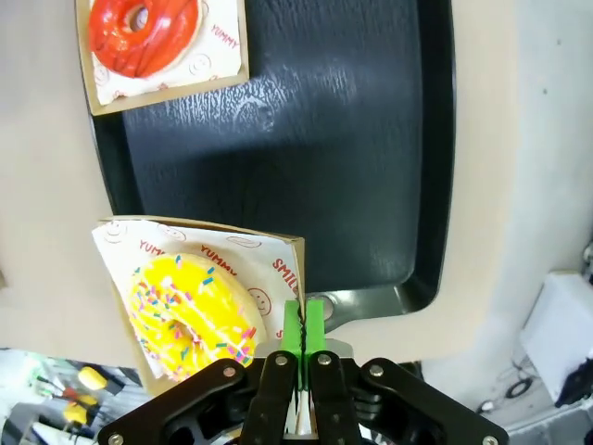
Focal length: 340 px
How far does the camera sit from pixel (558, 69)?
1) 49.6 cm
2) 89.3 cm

2) 89.3 cm

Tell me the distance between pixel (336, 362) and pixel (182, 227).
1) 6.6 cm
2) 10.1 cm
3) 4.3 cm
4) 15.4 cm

2) 10.1 cm

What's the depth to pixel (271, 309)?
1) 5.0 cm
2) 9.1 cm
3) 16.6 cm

3) 16.6 cm

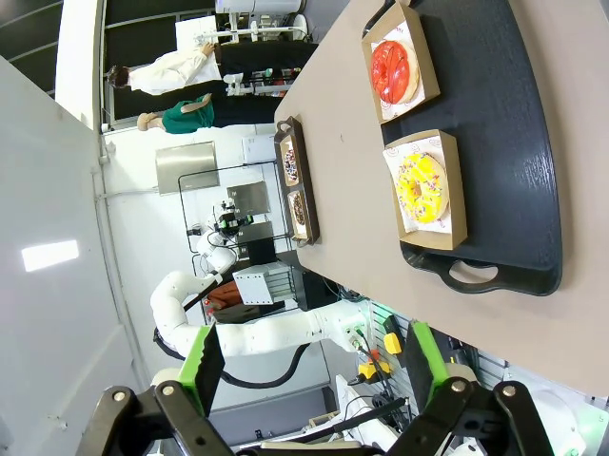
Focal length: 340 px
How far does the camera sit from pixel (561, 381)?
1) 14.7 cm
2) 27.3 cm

2) 27.3 cm

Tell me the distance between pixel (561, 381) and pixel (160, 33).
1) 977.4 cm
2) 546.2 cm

2) 546.2 cm

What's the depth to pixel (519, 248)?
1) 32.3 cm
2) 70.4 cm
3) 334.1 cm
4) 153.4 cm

1) 32.3 cm

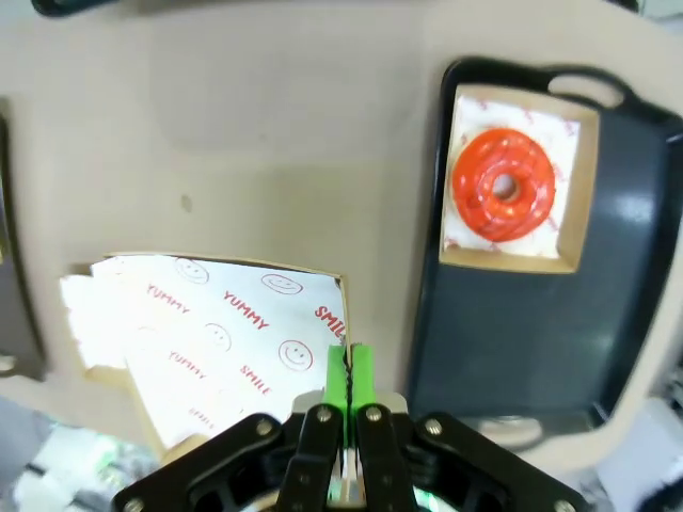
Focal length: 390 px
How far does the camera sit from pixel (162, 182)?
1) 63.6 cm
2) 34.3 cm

2) 34.3 cm

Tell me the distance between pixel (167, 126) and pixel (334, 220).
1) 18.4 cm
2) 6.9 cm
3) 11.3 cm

1) 18.4 cm

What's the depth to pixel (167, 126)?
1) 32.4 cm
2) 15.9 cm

1) 32.4 cm

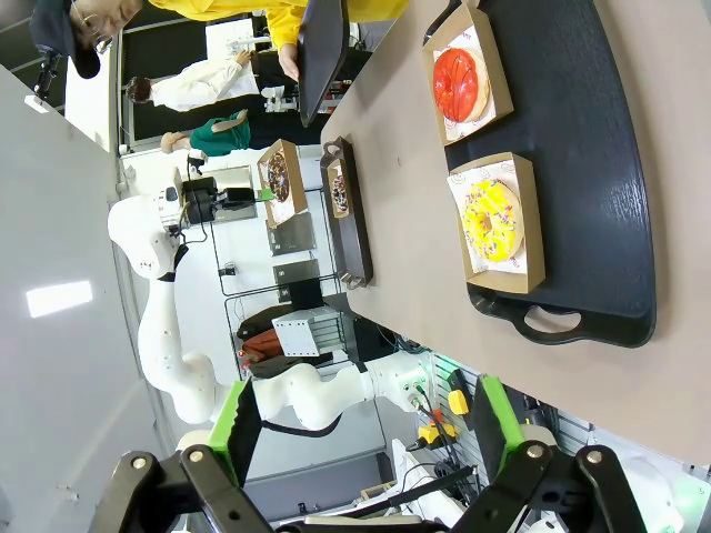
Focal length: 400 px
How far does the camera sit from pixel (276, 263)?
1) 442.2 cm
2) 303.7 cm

1) 442.2 cm

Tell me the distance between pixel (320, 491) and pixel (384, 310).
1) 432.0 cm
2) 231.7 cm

1) 432.0 cm

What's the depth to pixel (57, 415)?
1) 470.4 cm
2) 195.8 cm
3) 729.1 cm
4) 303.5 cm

2) 195.8 cm

